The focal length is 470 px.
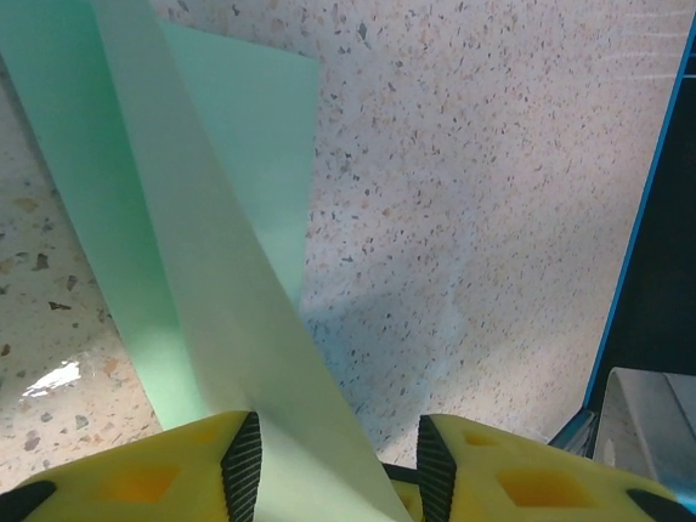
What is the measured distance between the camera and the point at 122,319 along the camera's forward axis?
10.4cm

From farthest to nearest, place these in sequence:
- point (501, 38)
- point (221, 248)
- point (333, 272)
point (501, 38) → point (333, 272) → point (221, 248)

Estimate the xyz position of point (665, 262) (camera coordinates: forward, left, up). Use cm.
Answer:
(48.4, -32.0, -0.2)

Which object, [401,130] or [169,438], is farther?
[401,130]

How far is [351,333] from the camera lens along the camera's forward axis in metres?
0.17

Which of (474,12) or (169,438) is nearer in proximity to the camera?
(169,438)

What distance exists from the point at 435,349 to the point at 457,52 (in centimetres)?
12.6

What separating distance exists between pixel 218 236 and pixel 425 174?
10.3 cm

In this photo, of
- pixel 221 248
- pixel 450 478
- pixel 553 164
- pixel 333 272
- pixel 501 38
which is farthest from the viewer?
pixel 553 164

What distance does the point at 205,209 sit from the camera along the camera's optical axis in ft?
0.30

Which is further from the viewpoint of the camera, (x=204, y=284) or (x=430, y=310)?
(x=430, y=310)

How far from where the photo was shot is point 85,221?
3.66 inches

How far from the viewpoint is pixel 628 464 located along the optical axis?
0.10 meters

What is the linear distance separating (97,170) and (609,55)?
0.961 feet

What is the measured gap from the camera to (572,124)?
0.27 meters

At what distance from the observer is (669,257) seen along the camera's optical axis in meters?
0.48

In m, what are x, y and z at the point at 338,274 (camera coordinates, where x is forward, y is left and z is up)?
(0.155, 0.003, -0.005)

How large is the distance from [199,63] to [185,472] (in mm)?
82

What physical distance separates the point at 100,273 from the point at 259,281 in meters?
0.04

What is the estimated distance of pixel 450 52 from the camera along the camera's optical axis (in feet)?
0.54

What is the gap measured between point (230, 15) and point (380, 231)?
8.5 cm

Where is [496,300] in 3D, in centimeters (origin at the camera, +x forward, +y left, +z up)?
(25.5, -7.9, -2.1)

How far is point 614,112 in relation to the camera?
31.2 cm
